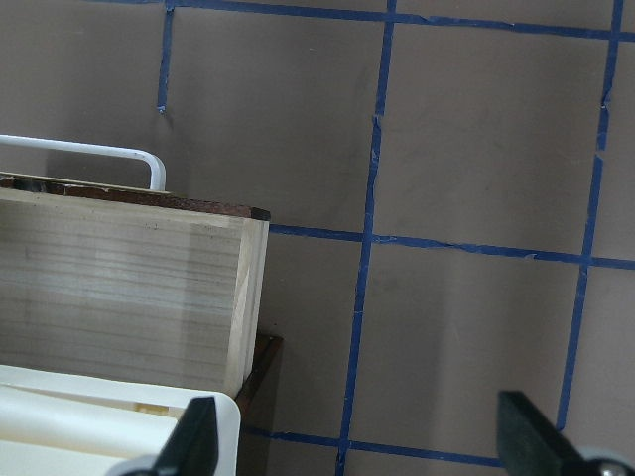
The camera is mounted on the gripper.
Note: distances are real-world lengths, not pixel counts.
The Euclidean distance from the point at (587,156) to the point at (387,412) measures 14 inches.
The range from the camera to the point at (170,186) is 21 inches.
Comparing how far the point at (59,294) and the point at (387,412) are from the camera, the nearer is the point at (59,294).
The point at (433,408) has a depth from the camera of 20 inches.
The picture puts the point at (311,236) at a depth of 20 inches.
